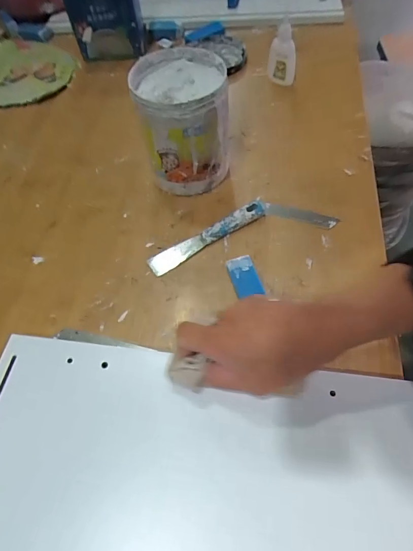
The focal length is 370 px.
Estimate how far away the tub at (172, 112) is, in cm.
41.0
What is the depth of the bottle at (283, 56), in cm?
51.4
